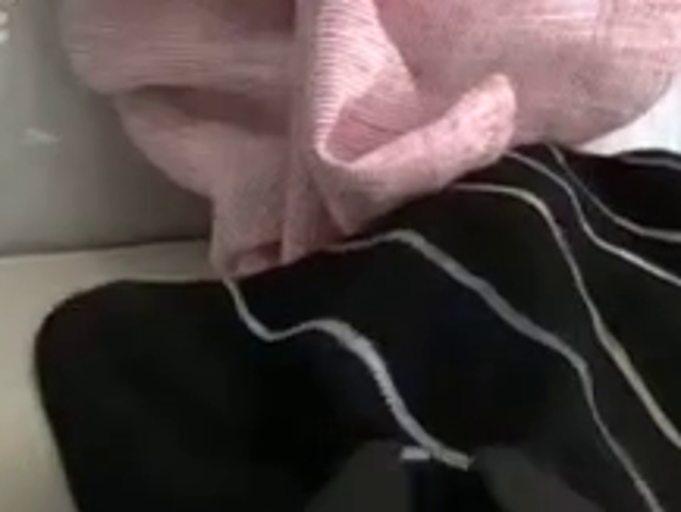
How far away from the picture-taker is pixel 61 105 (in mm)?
249

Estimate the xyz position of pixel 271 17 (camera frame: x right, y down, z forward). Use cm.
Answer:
(-1.3, -4.5, 19.8)

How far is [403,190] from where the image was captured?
172 mm

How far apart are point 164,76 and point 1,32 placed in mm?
51

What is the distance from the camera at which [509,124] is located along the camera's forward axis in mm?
185

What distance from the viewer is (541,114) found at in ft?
0.621

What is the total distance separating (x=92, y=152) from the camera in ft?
0.837

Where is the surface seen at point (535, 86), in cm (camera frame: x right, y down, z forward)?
(3.5, -3.0, 18.7)

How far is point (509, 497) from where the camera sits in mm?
90

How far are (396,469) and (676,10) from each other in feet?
0.409

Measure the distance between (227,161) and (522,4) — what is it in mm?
67

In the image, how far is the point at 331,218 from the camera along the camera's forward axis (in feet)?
0.578

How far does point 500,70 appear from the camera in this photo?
0.184 metres

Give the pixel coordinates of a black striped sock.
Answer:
(500, 365)
